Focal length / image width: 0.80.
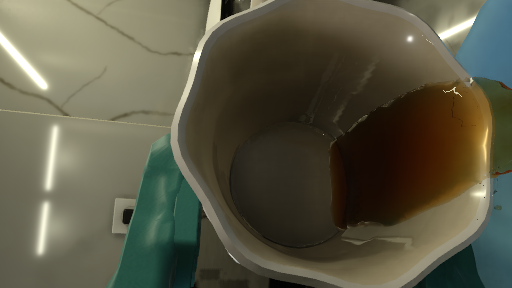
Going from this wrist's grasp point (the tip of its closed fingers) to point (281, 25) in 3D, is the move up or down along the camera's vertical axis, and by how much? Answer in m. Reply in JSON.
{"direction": "up", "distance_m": 0.042}

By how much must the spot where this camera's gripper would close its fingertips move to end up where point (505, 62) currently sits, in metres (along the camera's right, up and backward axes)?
(0.072, 0.041, -0.018)

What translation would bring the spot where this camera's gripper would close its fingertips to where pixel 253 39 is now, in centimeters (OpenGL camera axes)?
(-1.4, 3.8, 2.4)

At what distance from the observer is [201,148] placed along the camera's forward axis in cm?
9.0

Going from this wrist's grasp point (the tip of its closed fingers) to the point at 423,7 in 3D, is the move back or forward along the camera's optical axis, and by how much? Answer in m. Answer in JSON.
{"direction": "forward", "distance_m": 0.116}

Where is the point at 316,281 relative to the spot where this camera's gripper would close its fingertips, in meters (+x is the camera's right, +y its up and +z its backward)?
(-0.002, -0.012, 0.048)

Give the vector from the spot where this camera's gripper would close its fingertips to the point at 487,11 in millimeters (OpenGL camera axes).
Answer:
(63, 56, -13)

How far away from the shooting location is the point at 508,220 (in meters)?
0.137

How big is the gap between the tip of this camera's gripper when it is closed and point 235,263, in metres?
0.500

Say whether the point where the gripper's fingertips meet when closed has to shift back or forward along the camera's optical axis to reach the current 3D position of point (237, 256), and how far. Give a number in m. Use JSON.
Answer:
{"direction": "back", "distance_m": 0.047}

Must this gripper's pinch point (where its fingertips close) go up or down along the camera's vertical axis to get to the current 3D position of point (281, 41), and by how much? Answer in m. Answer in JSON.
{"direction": "up", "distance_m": 0.039}

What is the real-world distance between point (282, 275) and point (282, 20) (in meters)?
0.059

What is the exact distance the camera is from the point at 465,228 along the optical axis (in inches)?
3.18

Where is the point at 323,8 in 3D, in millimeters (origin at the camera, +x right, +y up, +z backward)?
(16, 33, -99)

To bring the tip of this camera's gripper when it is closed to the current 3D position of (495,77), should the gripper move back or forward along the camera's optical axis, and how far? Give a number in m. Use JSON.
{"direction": "forward", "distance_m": 0.020}

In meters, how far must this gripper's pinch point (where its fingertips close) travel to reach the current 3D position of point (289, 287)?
0.364

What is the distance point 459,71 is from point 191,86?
6.0 cm

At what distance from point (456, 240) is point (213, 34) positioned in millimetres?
65

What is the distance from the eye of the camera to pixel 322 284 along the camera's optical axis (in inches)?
2.92

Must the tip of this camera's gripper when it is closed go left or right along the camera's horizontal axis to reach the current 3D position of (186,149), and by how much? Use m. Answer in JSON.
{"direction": "left", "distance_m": 0.027}
